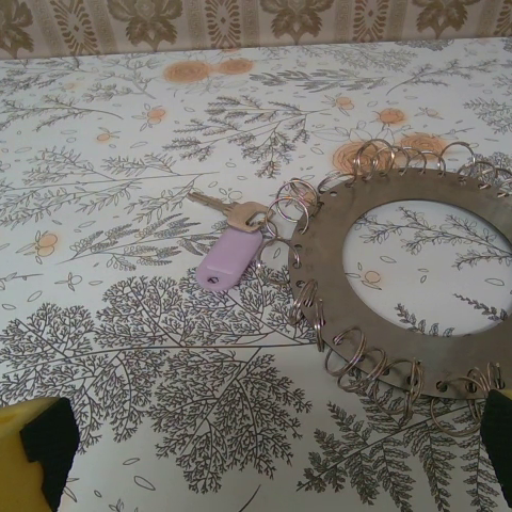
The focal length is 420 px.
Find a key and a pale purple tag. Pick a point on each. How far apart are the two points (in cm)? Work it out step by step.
Key: at (241, 213), depth ≈ 23.5 cm
Pale purple tag: at (226, 260), depth ≈ 21.3 cm
Gap in the image plane ≈ 2.7 cm
Depth gap = 23.5 - 21.3 = 2.2 cm
Straight-line distance = √(gap in the image plane² + depth gap²) = √(2.7² + 2.2²) = 3.5 cm
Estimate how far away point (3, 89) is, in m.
0.341
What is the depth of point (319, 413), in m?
0.163
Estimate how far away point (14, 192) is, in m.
0.256
